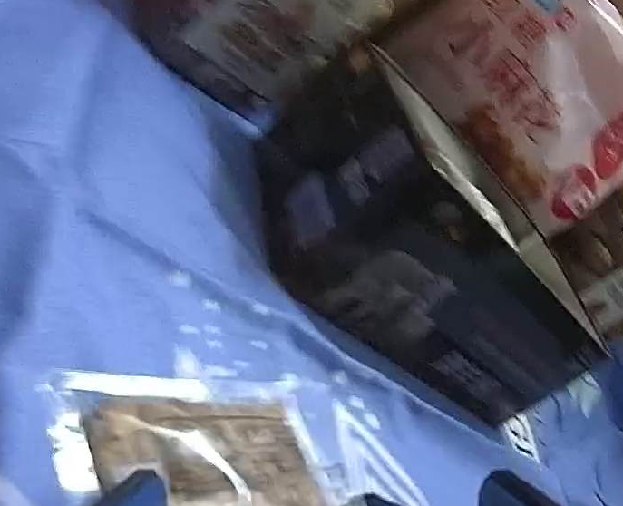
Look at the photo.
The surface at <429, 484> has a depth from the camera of 27.4 cm.
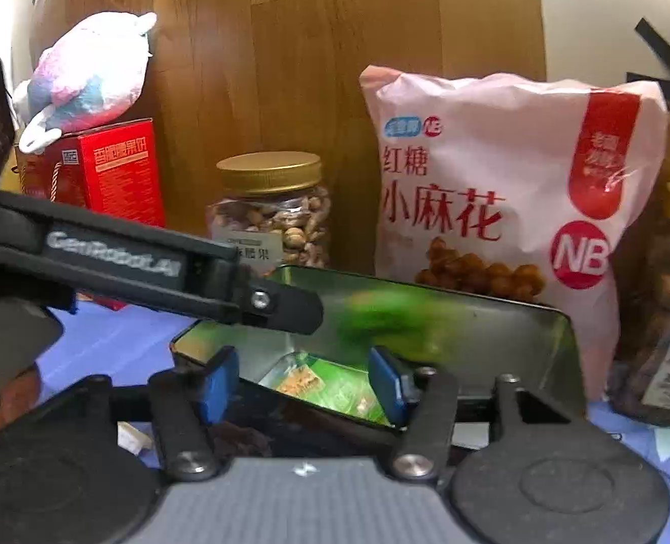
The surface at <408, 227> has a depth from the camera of 26.4 cm.
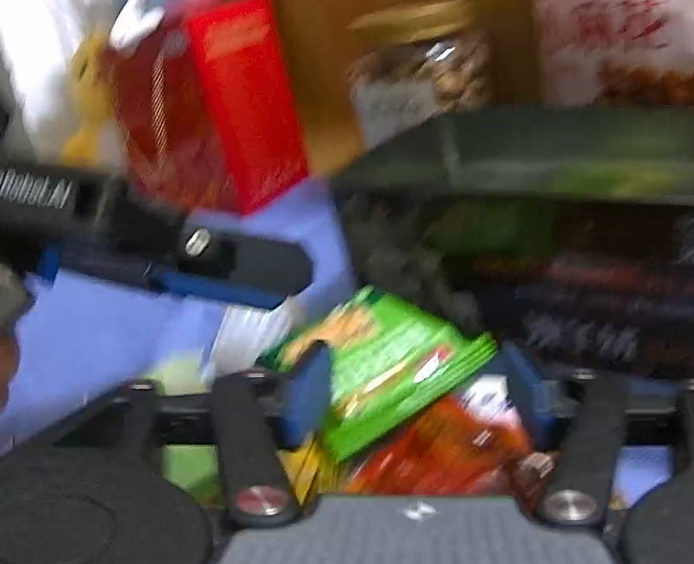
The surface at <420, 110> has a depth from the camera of 33.6 cm.
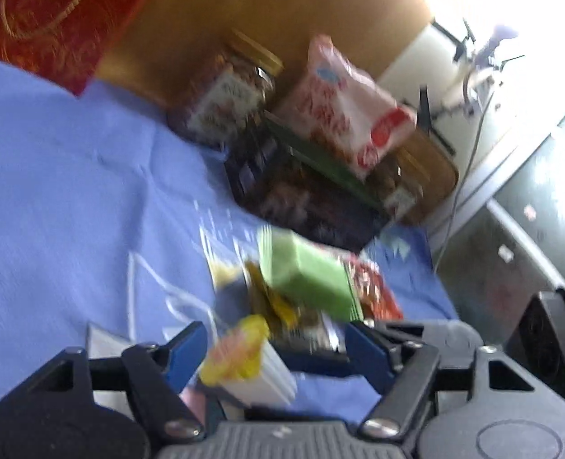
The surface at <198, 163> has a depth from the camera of 36.6 cm.
